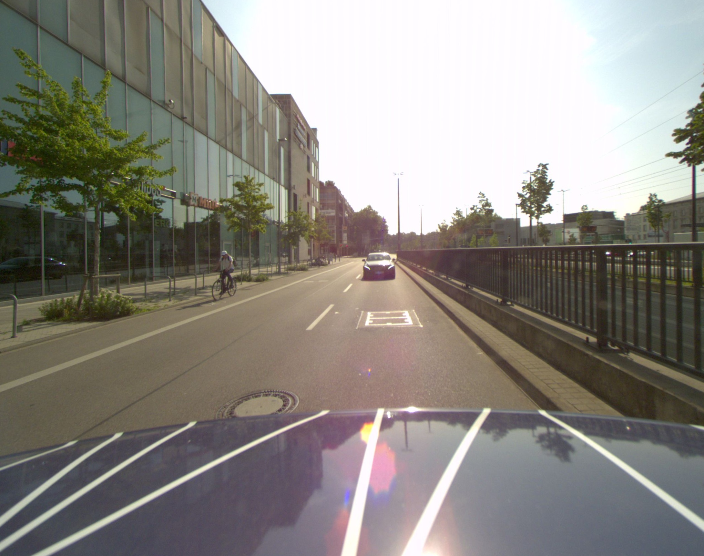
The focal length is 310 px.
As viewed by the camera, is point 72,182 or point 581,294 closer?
point 581,294

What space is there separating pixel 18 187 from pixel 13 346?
447 centimetres

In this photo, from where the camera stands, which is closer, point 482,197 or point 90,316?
point 90,316

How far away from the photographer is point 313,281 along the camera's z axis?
740 inches

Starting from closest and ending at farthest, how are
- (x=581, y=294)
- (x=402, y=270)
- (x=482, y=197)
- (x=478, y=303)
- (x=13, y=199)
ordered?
1. (x=581, y=294)
2. (x=478, y=303)
3. (x=13, y=199)
4. (x=402, y=270)
5. (x=482, y=197)

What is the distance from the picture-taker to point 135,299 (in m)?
12.6

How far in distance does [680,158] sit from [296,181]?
123 ft

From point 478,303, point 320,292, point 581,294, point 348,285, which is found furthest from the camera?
point 348,285

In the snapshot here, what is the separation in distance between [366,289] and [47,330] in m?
9.63

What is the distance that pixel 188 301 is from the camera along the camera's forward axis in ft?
40.4

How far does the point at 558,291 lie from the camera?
142 inches

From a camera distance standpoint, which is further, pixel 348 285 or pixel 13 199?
pixel 348 285

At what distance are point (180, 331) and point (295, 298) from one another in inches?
192

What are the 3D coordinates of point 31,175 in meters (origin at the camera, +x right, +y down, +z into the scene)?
(-6.60, -2.16, 7.06)

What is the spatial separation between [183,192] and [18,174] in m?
10.7

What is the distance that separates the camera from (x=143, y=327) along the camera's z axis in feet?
27.7

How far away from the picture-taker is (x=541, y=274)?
3.90 m

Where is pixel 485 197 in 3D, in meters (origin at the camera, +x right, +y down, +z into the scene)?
(12.10, -7.23, 26.73)

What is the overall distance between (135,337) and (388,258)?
16000mm

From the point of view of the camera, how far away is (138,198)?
10.3 meters

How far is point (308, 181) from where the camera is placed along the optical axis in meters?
46.5

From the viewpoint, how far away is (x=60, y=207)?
8350mm

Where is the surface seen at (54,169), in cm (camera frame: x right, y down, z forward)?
(-659, -246, 753)
